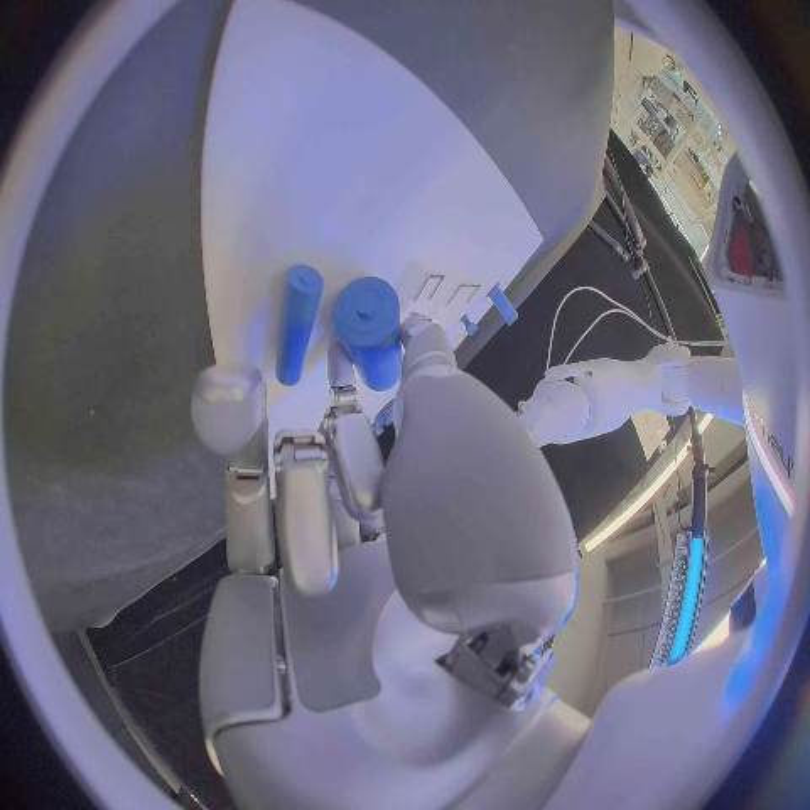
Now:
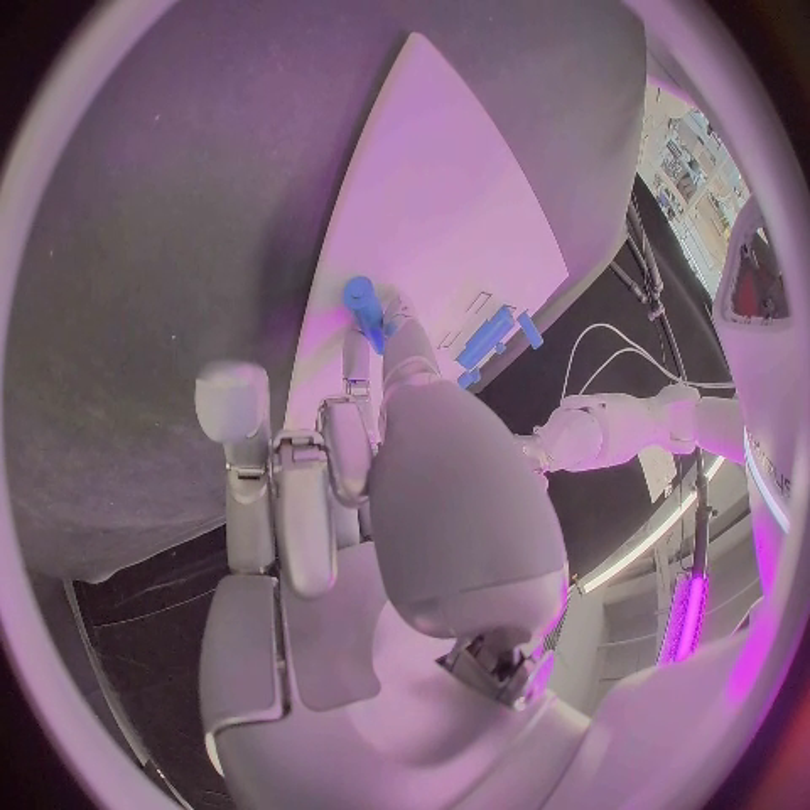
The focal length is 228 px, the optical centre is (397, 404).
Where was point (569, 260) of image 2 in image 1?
[543, 227]
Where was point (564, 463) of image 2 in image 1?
[551, 437]
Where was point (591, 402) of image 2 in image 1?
[576, 371]
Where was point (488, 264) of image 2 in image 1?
[436, 242]
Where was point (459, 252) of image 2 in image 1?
[391, 235]
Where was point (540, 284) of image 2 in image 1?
[510, 255]
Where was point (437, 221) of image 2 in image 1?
[347, 206]
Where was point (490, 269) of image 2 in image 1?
[440, 247]
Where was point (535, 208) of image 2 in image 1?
[488, 168]
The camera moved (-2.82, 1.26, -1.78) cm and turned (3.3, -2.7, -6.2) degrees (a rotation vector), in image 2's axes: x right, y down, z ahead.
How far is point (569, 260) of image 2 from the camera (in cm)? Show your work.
Match in image 1: (543, 227)
Lens distortion: too large to triangulate
Depth ≈ 23.6 cm
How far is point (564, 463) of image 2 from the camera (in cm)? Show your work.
Match in image 1: (551, 437)
Lens distortion: too large to triangulate
Depth ≈ 31.3 cm
